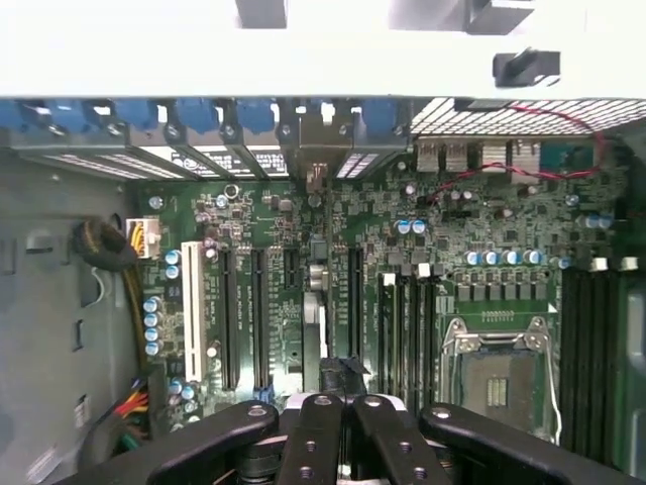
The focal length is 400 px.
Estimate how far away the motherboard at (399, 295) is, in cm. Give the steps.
Actual span ≈ 27.5 cm
Opposite edges: (144, 290), (563, 299)
Span in pixels = √((563 − 144)² + (299 − 290)²) = 419 px
Depth = focal length × actual span ÷ span in pixels = 400 × 27.5 ÷ 419 = 26.3 cm
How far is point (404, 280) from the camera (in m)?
0.249
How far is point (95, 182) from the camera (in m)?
0.210
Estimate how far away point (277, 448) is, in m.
0.096
